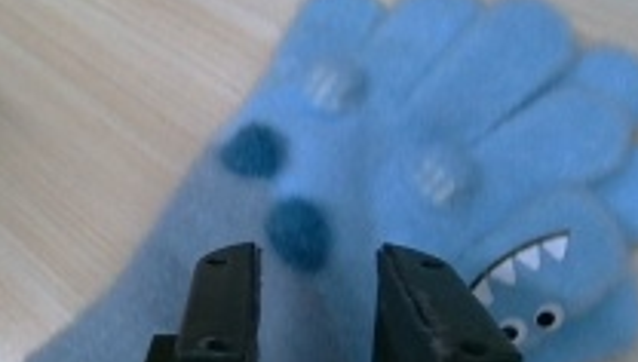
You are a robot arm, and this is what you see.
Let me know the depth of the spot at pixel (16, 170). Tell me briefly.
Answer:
6.7 in or so.
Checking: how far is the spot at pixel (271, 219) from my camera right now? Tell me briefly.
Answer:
The depth is 5.7 in.
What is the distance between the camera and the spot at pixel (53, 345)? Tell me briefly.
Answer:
5.9 in from the camera.
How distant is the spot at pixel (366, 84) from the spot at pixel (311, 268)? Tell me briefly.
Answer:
~1.7 in
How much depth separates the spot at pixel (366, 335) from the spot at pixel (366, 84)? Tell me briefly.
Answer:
Roughly 1.0 in farther from the camera.
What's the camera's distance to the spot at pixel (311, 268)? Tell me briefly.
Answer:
I'd say 5.4 in.
